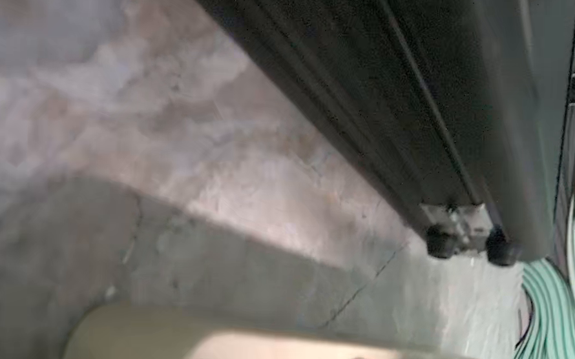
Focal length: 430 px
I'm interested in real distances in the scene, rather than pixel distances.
dist pixel x=22, y=41 to pixel x=350, y=311: 13.6cm
camera range gap pixel x=426, y=198 over pixel x=225, y=155: 4.7cm
deeper of pixel x=521, y=170 and pixel x=350, y=311: pixel x=350, y=311
measured depth of pixel x=343, y=290: 16.5cm
Euclidean distance pixel x=343, y=290 to pixel x=426, y=198: 4.6cm
pixel x=6, y=42 camera distance: 7.5cm
